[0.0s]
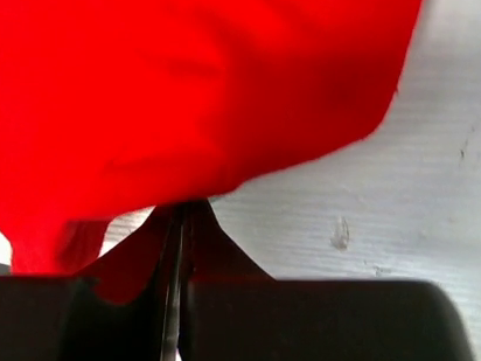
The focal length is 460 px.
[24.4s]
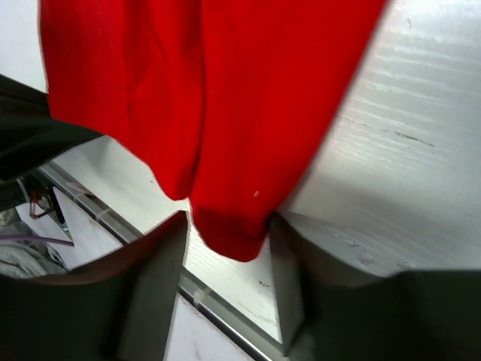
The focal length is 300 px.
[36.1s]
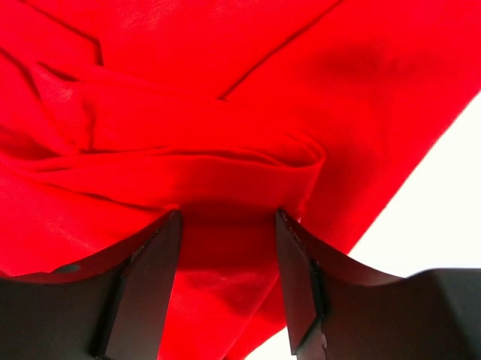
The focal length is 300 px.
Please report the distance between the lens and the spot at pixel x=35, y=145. approximately 154 millimetres
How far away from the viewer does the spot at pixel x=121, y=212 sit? approximately 152 millimetres
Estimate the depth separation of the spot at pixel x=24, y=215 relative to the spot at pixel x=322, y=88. approximately 39 millimetres
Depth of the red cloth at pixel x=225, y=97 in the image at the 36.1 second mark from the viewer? approximately 133 millimetres
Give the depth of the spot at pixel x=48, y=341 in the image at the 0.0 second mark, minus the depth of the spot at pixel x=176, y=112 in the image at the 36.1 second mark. -102 millimetres
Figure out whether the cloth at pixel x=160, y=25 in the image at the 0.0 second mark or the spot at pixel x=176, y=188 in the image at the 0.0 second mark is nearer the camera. the cloth at pixel x=160, y=25 in the image at the 0.0 second mark
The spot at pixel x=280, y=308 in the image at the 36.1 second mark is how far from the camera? approximately 166 millimetres
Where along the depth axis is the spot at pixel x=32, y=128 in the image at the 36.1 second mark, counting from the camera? approximately 149 millimetres
